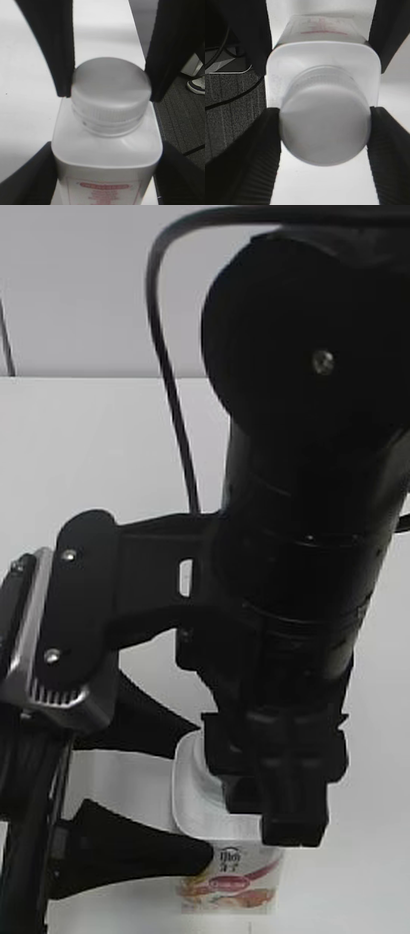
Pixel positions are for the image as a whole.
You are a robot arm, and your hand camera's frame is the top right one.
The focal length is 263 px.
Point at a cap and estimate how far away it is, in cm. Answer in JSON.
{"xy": [325, 128], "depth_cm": 11.1}
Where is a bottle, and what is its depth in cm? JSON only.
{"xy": [324, 55], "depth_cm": 12.6}
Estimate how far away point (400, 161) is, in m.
0.078
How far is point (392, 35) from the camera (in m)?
0.124
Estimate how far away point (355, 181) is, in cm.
26.8
